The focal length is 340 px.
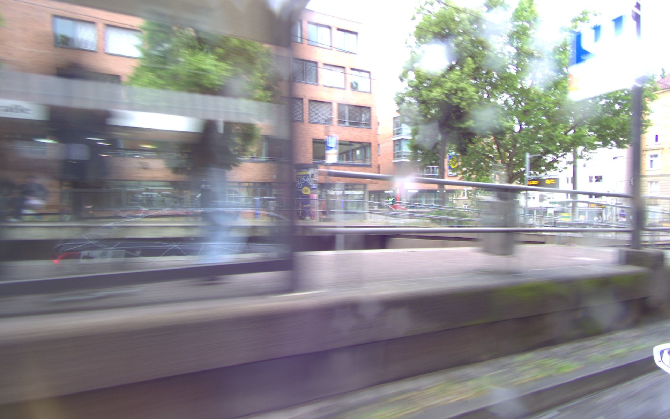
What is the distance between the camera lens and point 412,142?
2501cm

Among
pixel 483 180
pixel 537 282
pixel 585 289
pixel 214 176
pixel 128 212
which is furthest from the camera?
pixel 483 180

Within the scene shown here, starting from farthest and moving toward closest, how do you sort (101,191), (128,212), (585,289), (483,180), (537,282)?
1. (483,180)
2. (585,289)
3. (537,282)
4. (101,191)
5. (128,212)

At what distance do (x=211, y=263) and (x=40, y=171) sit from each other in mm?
1253

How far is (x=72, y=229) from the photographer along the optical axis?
225cm

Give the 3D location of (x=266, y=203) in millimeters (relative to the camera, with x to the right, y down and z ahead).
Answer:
(-609, -75, 2924)

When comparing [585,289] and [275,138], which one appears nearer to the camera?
[275,138]

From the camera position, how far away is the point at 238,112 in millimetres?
2350

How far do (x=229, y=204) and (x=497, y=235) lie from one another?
2.62 metres

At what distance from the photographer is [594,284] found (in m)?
3.85

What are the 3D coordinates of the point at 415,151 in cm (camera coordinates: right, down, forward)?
(563, -426, 2494)

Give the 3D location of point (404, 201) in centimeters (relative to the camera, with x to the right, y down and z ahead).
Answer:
(1034, -161, 5320)

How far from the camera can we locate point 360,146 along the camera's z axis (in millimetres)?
35192

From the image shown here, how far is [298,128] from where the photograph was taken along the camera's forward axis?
8.09 ft

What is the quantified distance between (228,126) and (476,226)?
280 cm

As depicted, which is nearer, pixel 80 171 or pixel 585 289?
pixel 80 171

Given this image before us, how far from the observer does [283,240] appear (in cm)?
243

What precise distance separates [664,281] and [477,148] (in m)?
29.2

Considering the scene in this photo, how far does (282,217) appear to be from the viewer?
245 cm

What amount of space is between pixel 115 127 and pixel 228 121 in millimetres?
697

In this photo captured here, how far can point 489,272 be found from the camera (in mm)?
3998

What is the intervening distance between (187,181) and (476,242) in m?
2.94

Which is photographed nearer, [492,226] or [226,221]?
[226,221]
